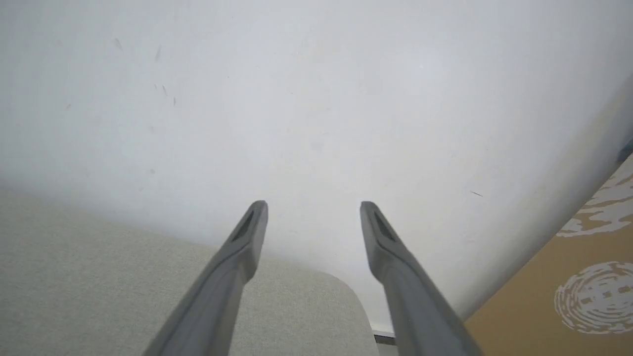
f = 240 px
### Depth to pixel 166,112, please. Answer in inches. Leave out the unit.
16.5

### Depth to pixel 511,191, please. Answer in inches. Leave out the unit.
22.0

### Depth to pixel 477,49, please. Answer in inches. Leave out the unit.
15.7

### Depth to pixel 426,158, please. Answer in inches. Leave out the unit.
19.8

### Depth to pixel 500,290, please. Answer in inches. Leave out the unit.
23.5

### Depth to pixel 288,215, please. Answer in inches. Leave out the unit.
21.6

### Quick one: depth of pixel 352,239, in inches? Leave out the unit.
23.4

